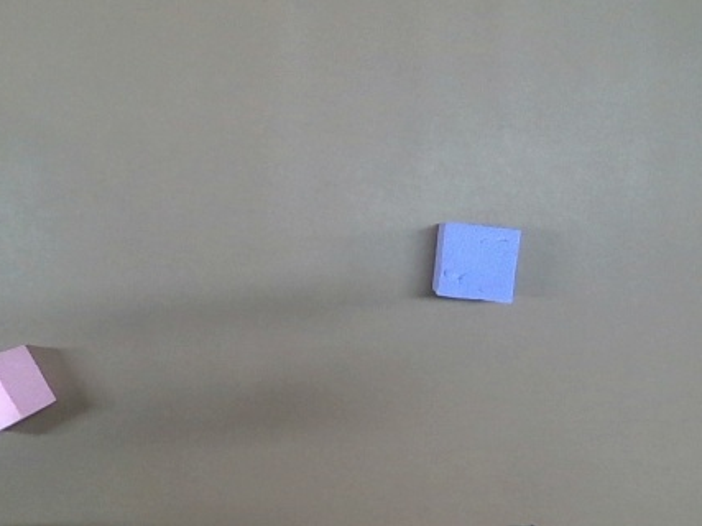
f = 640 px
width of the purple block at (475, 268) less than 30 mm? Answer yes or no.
no
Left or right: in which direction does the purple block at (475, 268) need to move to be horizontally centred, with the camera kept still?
left
